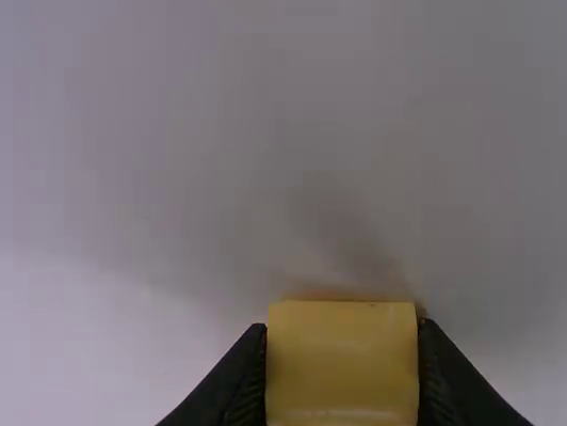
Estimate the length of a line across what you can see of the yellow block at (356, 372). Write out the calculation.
True span ≈ 3.0 cm
Endpoints: (266, 372), (417, 372)
Apparent span = 417 − 266 = 151 px
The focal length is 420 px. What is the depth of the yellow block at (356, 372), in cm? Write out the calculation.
Distance = focal length × true span ÷ apparent span = 420 × 3.0 ÷ 151 = 8.3 cm
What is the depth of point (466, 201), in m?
0.078
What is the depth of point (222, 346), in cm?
12.2
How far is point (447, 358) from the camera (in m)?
0.073
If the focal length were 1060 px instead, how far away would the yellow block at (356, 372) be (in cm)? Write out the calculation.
Distance = focal length × true span ÷ apparent span = 1060 × 3.0 ÷ 151 = 21.1 cm
